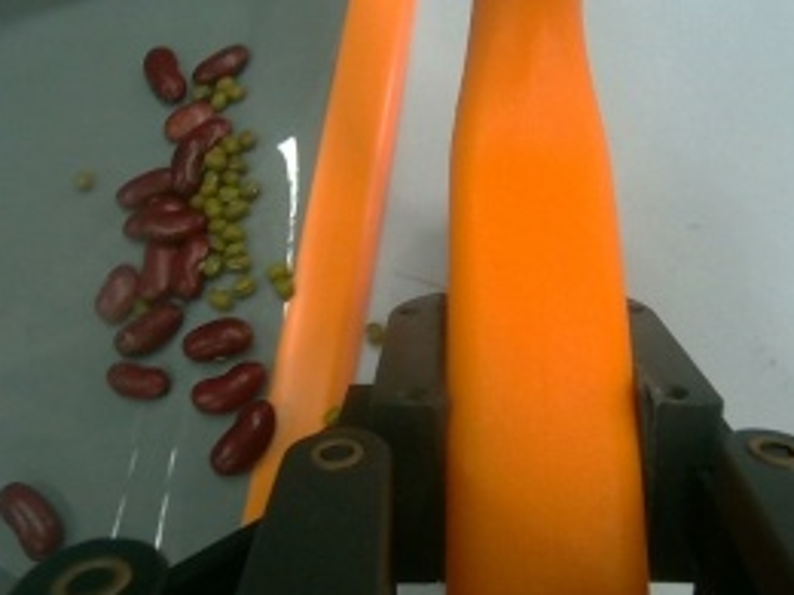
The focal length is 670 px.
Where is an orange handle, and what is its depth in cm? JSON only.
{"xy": [545, 559], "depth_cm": 7.2}
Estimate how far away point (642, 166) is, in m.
0.164
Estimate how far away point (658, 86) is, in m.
0.171
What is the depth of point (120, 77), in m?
0.175
